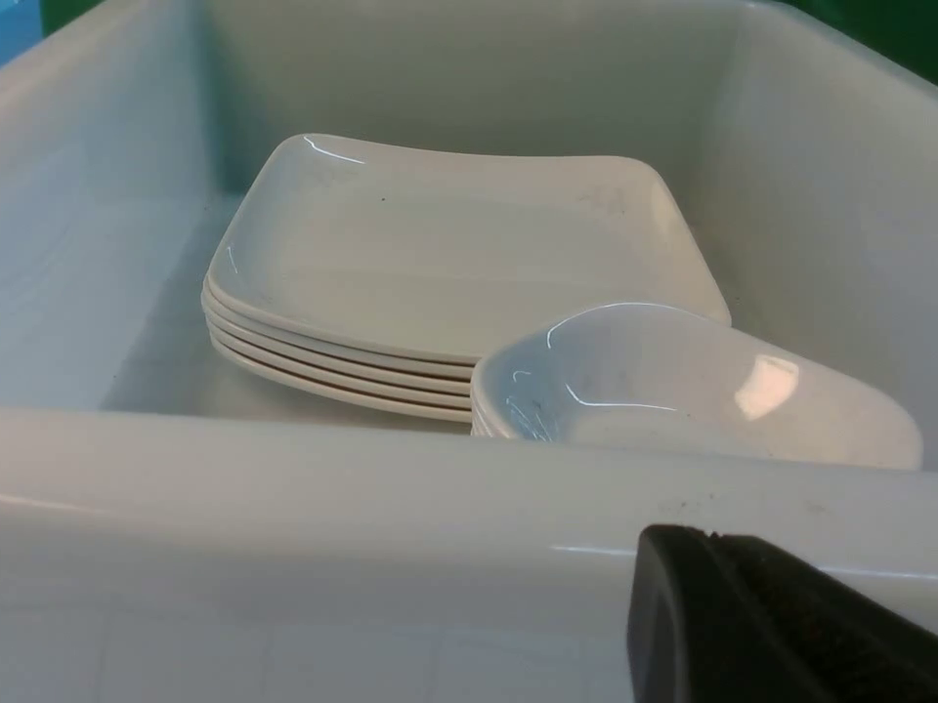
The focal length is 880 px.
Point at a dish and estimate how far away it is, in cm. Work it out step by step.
Pixel: (404, 252)
Endpoints: (225, 237), (709, 273)
Apparent size = √((709 − 225)² + (273 − 237)²) = 485 px
Physical size ≈ 23.8 cm
Depth = focal length × physical size ÷ apparent size = 880 × 23.8 ÷ 485 = 43.2 cm
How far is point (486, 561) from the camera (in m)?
0.125
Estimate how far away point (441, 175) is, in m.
0.549
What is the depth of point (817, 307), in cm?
42.4
